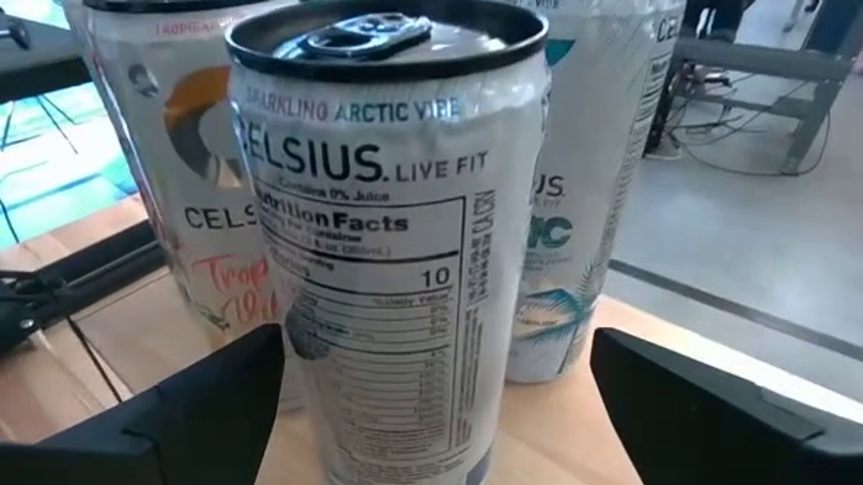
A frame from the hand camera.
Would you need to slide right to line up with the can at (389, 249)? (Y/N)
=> N
